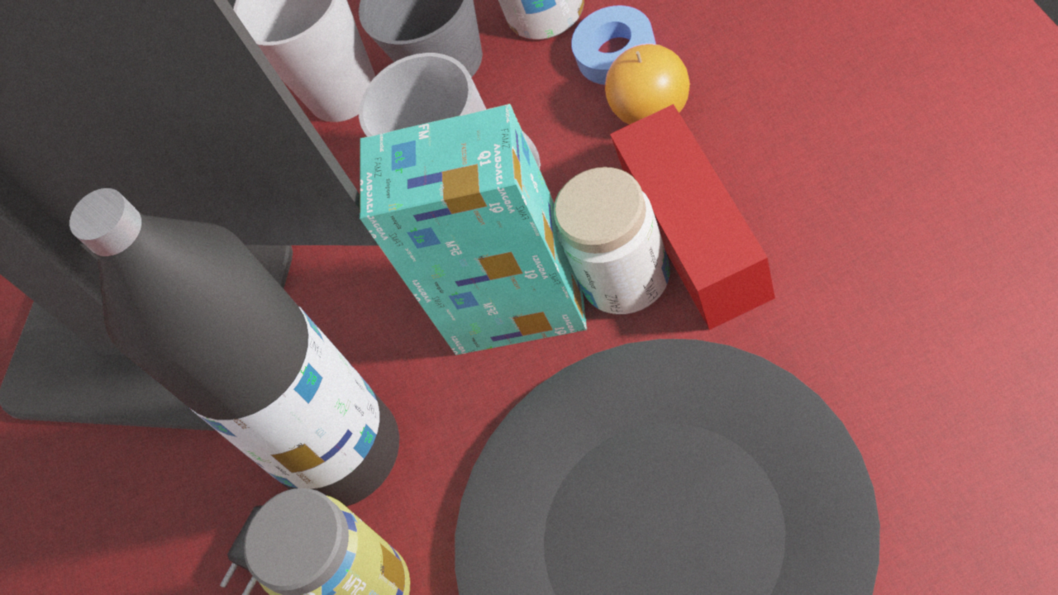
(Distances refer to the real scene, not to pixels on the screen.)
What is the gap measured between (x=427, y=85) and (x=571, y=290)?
0.198 m

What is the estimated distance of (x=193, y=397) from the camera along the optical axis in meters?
0.692

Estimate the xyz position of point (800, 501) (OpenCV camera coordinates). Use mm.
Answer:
(167, 125, 758)

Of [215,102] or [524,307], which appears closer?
[215,102]

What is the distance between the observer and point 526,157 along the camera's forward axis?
758 mm

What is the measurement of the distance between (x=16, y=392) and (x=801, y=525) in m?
0.605

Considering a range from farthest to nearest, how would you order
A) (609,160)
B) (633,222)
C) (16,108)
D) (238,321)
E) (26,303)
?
(26,303) → (609,160) → (633,222) → (16,108) → (238,321)

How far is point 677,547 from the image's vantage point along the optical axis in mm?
768

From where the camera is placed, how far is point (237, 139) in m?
0.695

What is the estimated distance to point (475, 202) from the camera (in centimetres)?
72.1

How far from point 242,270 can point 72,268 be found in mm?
235

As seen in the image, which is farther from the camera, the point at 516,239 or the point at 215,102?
the point at 516,239

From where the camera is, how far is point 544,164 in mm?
944

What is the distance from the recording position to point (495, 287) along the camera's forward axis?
2.641 feet

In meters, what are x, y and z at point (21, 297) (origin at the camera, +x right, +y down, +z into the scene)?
(-0.419, 0.000, 1.019)

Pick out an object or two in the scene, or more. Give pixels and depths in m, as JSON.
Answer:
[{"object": "cup", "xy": [421, 23], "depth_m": 1.023}, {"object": "monitor", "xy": [156, 142], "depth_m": 0.712}]

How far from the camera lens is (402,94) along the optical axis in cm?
90.7

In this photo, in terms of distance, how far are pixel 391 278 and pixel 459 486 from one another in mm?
181
